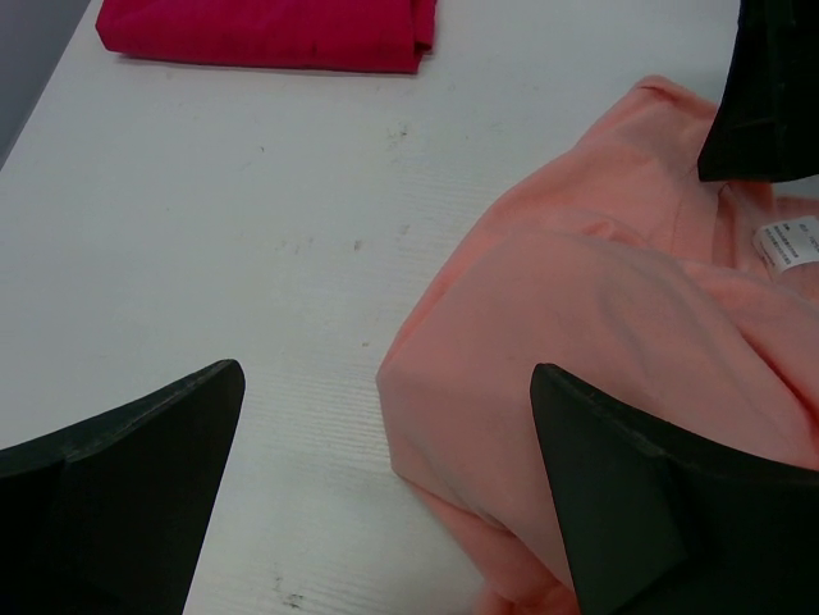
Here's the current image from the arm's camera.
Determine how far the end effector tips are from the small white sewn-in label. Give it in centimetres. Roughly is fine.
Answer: ~21 cm.
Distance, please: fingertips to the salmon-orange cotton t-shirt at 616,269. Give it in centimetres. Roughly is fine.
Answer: ~11 cm.
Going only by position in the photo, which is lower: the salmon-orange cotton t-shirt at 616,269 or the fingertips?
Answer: The fingertips.
